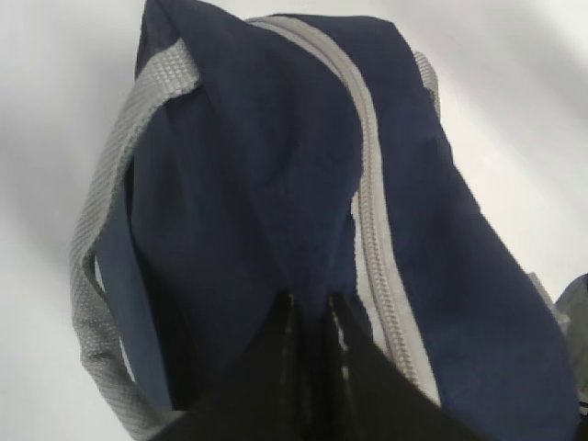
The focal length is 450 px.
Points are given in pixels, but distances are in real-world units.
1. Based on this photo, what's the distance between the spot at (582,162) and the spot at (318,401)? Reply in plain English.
About 43.0 centimeters.
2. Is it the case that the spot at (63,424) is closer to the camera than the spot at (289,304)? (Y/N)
N
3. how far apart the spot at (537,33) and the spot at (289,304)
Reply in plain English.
They're about 43.1 centimeters apart.
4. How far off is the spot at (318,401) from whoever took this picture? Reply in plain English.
Estimated at 9.6 centimeters.
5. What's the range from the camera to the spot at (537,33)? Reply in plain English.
Roughly 42.4 centimeters.
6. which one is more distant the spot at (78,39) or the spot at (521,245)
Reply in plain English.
That's the spot at (521,245).
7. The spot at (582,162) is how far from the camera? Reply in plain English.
Roughly 42.6 centimeters from the viewpoint.
